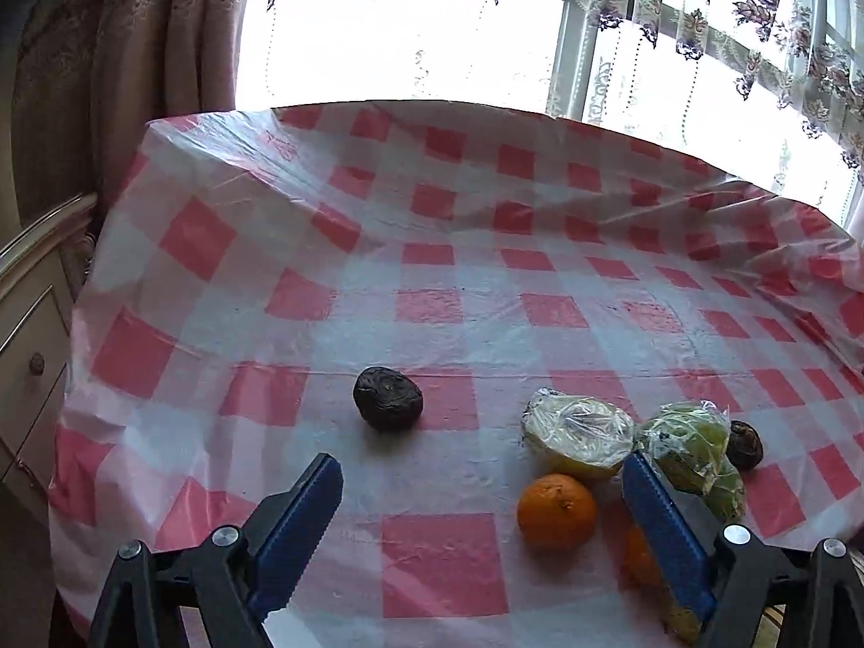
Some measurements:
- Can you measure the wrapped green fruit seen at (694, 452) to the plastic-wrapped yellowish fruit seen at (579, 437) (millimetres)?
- 60 mm
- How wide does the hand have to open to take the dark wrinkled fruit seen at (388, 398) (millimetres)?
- 41 mm
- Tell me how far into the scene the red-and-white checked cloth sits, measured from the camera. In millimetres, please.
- 326 mm
